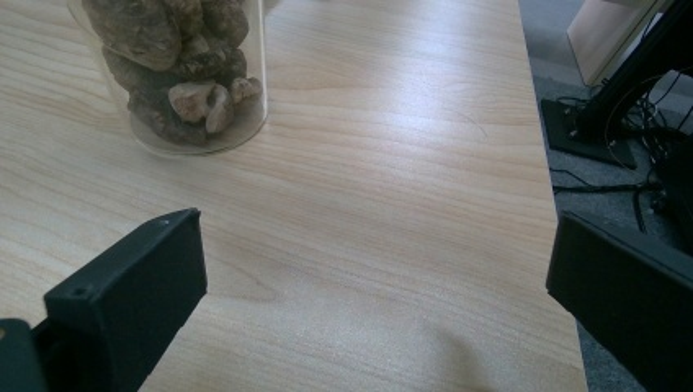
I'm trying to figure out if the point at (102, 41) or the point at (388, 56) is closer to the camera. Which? point at (102, 41)
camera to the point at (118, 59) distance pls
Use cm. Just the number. 11.9
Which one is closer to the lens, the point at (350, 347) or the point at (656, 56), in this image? point at (350, 347)
